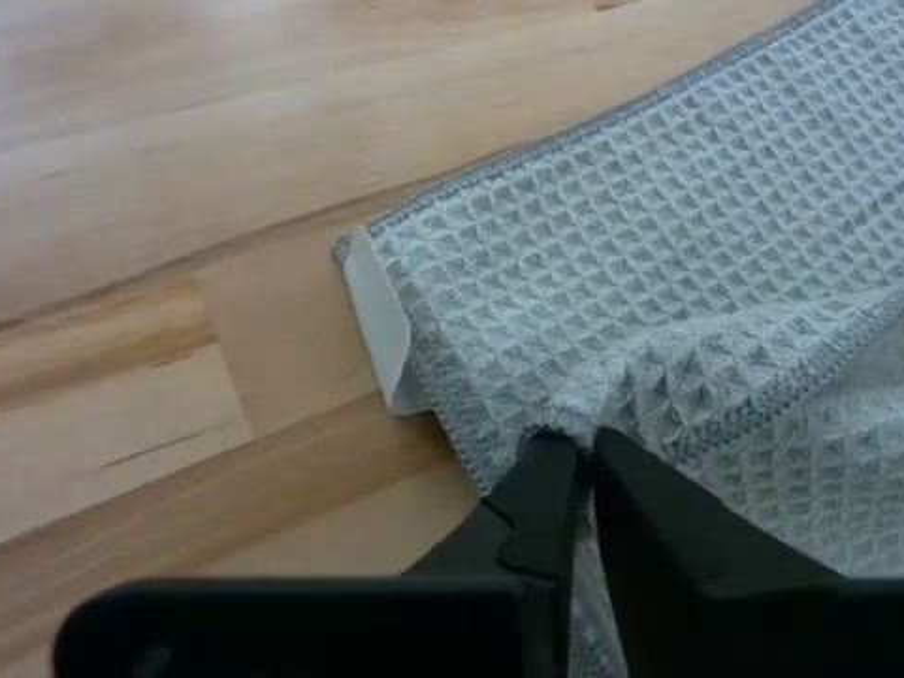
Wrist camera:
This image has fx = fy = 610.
Can u tell how long the white tag at column 377, row 339 is
Report lengths in cm. Roughly is fine. Tell me briefly.
Answer:
Somewhere around 5 cm.
